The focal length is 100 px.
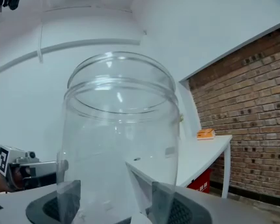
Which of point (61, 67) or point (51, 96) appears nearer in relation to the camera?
point (51, 96)

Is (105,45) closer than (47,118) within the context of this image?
No

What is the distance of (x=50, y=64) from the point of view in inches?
26.90

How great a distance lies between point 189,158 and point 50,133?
101.9cm

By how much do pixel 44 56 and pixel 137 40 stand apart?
3.627 feet

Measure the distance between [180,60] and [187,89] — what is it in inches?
13.49

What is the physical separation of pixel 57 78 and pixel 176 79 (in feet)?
4.11

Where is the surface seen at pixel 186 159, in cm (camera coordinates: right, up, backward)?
(30.0, -28.0, -55.8)

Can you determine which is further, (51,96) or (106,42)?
(106,42)

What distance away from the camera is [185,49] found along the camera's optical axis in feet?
3.24

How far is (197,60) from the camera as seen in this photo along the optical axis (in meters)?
0.92

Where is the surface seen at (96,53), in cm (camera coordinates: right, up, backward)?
(-43.8, 66.3, -97.0)

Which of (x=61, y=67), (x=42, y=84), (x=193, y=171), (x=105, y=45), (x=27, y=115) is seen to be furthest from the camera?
(x=105, y=45)

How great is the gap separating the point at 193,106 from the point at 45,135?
151.7 centimetres

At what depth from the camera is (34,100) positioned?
55.0 cm

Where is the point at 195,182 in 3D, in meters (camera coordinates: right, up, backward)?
(0.432, -0.474, -0.584)

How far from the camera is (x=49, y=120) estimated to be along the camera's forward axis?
1.885ft

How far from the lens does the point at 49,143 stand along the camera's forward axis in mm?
527

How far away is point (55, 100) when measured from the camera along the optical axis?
0.65 m

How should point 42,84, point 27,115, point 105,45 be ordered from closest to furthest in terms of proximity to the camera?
point 27,115
point 42,84
point 105,45

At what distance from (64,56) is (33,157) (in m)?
1.09

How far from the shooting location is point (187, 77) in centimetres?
108.6

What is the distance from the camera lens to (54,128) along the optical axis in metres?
0.59
